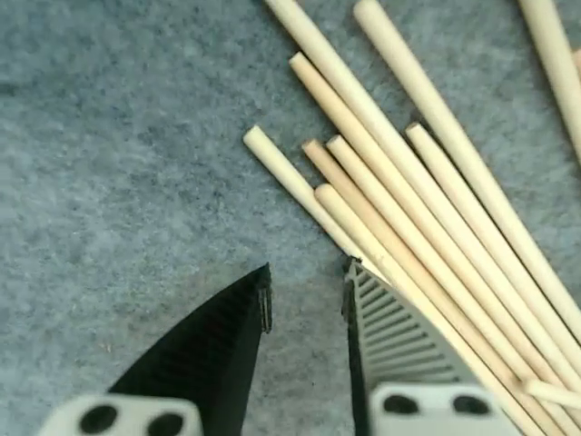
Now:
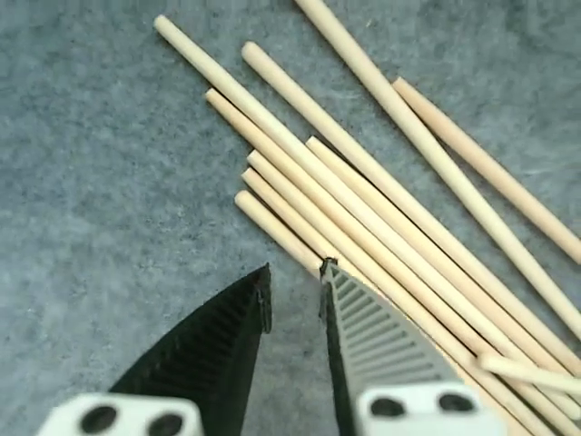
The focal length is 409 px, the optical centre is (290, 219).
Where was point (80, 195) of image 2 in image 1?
[149, 120]
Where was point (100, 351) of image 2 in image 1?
[151, 285]
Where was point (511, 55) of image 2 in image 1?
out of view
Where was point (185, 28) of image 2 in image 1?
out of view
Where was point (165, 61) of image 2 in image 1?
out of view
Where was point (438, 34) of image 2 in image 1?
out of view
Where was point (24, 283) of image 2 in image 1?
[73, 206]
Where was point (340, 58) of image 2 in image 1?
[516, 4]
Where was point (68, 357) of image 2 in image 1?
[115, 286]
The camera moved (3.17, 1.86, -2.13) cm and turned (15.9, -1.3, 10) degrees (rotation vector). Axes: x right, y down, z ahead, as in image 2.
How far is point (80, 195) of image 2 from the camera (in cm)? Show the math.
In image 1: (149, 120)
Lens distortion: small
Corrected for the turn = (149, 120) rotated by (-15.9, 1.3, -10) degrees = (157, 259)
Disparity in x = 157 - 80 = 77 px
Pixels from centre = 157 - 290 = -133 px
Depth = (focal length * move right - pixels from centre * move ahead) / disparity = (409 * 3.17 - (-133) * (-2.13)) / 77 = (1296.53 - 283.29) / 77 = 1013.24 / 77 = 13.2 cm
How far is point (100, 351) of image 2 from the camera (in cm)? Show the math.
In image 1: (151, 285)
Lens distortion: small
Corrected for the turn = (151, 285) rotated by (-15.9, 1.3, -10) degrees = (173, 434)
Disparity in y = 434 - 351 = 83 px
Pixels from centre = 434 - 219 = 215 px
Depth = (focal length * move down - pixels from centre * move ahead) / disparity = (409 * 1.86 - 215 * (-2.13)) / 83 = (760.74 - (-457.95)) / 83 = 1218.69 / 83 = 14.7 cm
